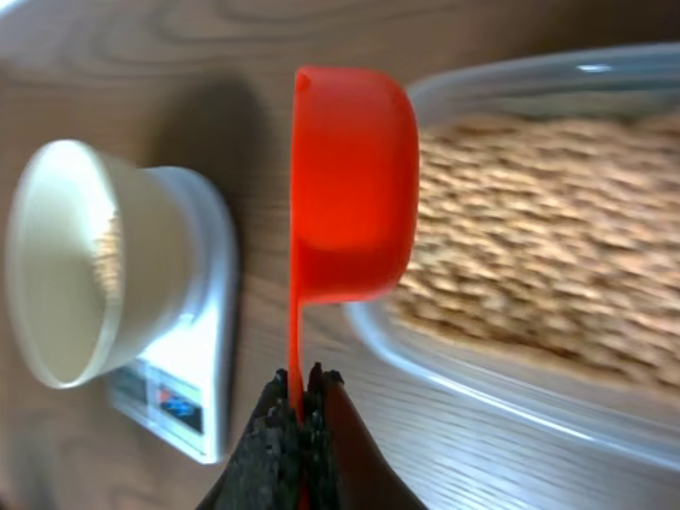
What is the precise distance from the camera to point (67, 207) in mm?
350

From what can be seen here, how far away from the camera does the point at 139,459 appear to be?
1.351 feet

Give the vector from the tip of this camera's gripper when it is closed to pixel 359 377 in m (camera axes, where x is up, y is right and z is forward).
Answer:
(-0.039, 0.021, 0.183)

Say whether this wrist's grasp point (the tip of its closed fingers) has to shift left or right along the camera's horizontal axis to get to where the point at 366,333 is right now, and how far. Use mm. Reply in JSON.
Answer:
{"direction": "right", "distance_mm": 21}

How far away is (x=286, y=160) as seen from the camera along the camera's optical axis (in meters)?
0.310

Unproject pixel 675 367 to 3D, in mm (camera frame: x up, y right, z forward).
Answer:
(-35, 104, 154)

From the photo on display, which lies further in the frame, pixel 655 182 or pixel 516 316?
pixel 516 316

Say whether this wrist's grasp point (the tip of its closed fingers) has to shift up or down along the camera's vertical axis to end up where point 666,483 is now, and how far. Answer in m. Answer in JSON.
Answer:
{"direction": "down", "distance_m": 0.057}

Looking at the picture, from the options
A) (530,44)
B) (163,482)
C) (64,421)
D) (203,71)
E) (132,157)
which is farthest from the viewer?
(64,421)

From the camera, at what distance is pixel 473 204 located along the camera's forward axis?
18.4cm

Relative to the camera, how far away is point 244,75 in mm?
332

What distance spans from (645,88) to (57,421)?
614 millimetres

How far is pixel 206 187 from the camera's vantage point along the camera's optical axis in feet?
1.102

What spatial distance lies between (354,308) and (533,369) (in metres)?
0.069

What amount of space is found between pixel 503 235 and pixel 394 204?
0.096 metres

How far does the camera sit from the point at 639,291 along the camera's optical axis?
15.9 centimetres

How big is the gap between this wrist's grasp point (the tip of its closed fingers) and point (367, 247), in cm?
3.9

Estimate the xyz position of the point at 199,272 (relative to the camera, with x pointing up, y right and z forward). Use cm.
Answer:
(-1.2, -9.7, 30.9)

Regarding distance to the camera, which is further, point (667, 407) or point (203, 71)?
point (203, 71)

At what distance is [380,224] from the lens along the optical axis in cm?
9.6

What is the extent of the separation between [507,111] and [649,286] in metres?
0.075

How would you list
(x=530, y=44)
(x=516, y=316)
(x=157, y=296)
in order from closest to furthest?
(x=516, y=316) < (x=530, y=44) < (x=157, y=296)

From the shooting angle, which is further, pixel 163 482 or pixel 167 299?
pixel 163 482

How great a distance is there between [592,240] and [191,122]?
12.12 inches

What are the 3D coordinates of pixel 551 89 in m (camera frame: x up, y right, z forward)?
(0.055, 0.070, 0.161)

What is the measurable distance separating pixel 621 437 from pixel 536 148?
0.098 meters

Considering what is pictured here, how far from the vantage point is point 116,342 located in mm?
260
